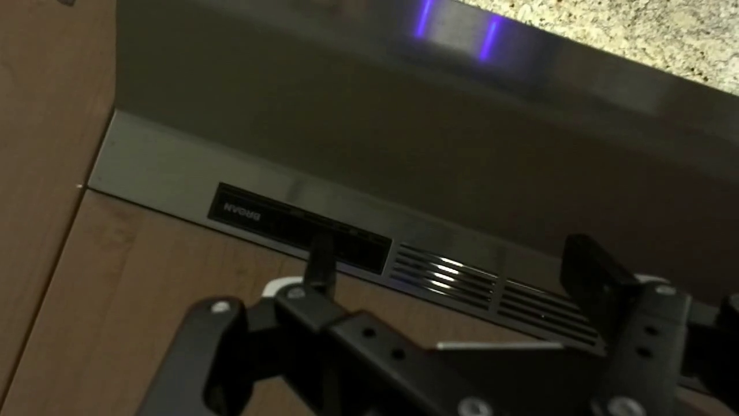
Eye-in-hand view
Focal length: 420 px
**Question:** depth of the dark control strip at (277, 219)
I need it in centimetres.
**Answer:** That's 33.8 centimetres.

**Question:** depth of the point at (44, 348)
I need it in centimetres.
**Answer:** That's 31.9 centimetres.

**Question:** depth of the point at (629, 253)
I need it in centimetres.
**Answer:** That's 32.4 centimetres.

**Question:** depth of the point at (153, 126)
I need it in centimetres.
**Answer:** That's 33.9 centimetres.

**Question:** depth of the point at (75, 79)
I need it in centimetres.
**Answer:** That's 34.2 centimetres.

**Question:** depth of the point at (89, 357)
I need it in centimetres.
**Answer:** That's 32.0 centimetres.

